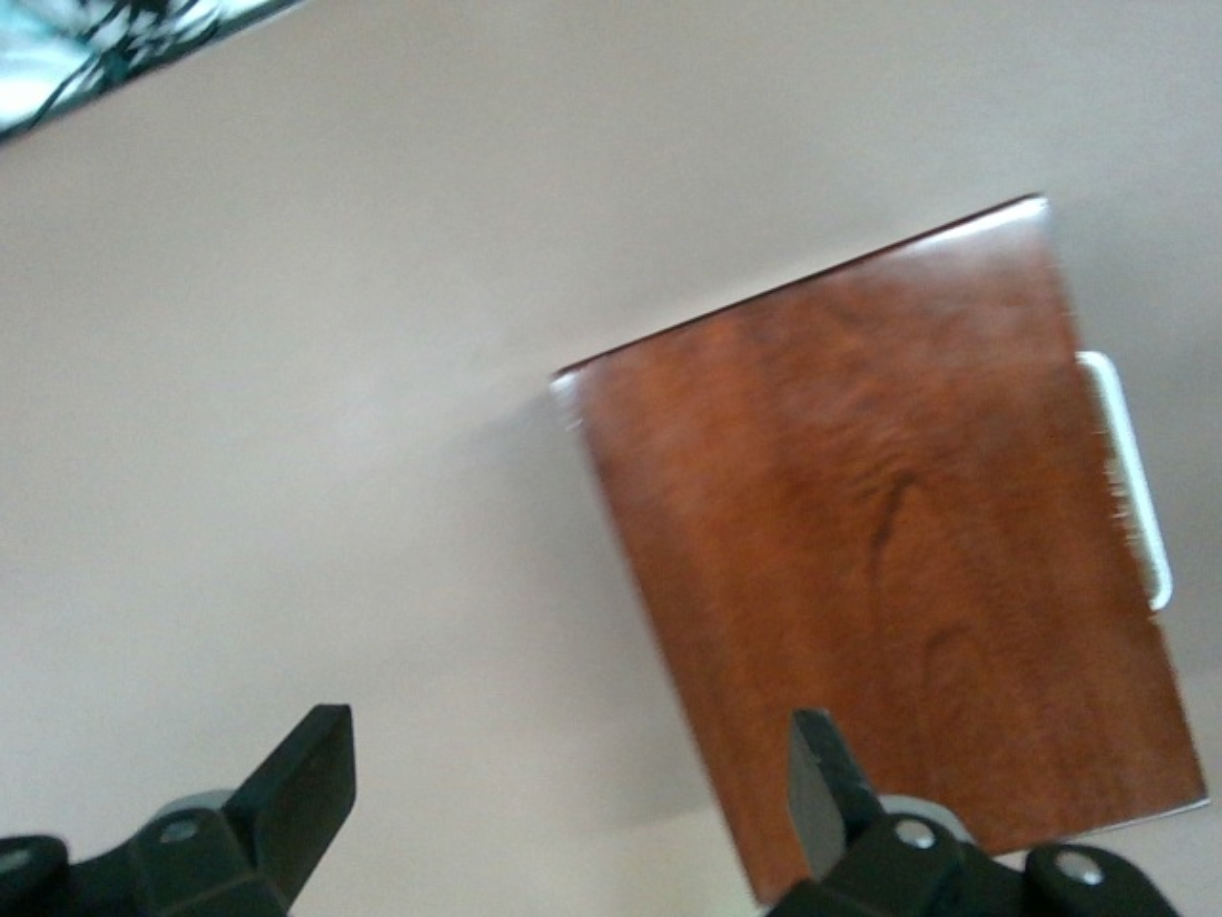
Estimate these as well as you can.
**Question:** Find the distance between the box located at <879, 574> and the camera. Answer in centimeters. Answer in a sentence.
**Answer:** From where the picture was taken, the box located at <879, 574> is about 39.6 cm away.

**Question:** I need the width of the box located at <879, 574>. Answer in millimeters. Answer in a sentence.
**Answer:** Edge to edge, the box located at <879, 574> spans 253 mm.

